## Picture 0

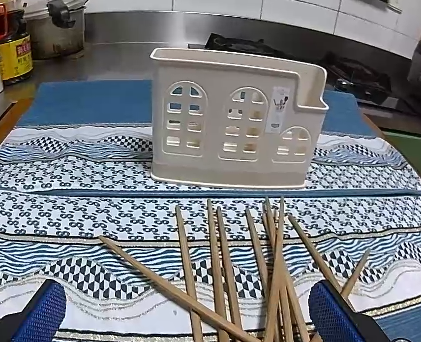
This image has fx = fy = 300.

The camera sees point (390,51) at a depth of 45.5 in.
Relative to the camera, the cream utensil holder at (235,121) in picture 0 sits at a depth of 12.2 in.
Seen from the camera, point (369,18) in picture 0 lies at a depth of 42.2 in.
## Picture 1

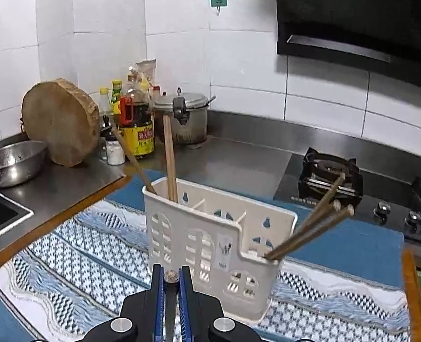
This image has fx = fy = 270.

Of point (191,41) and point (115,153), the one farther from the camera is point (191,41).
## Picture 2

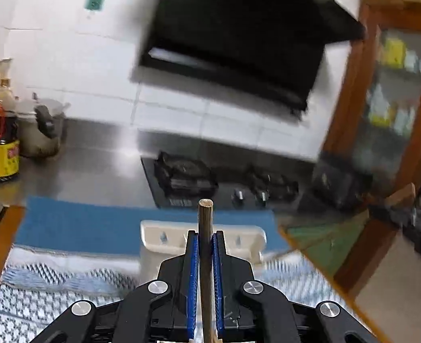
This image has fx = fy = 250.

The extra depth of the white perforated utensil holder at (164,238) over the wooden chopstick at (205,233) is 9.3 in.
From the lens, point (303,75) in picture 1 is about 38.3 in away.
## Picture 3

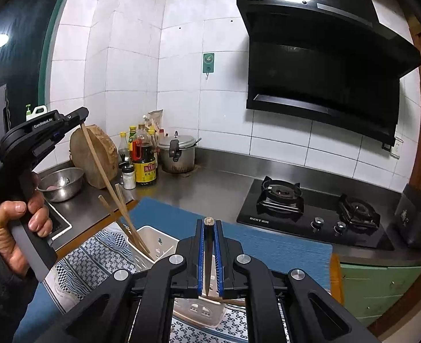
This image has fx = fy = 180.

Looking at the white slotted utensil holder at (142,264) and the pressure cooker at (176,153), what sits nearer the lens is the white slotted utensil holder.
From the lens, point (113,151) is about 26.9 in away.
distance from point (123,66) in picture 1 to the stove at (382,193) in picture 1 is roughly 44.0 in
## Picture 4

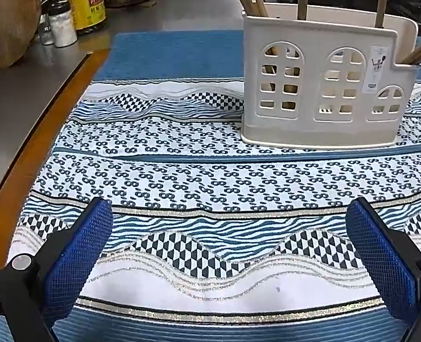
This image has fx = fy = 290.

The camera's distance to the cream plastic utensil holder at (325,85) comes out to 10.1 in.
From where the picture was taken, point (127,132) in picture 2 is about 40.6 in away.
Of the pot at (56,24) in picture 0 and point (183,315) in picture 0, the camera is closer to point (183,315) in picture 0.
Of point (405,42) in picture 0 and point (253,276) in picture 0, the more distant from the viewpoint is point (405,42) in picture 0.
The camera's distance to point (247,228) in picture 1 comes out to 13.5 in.
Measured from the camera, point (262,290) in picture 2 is 3.0 in away.
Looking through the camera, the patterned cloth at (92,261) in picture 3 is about 13.5 in away.
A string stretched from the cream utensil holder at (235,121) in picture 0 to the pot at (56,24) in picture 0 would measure 27.6 in.
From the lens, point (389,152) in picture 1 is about 35.2 in away.
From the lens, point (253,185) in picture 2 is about 43.0 in away.
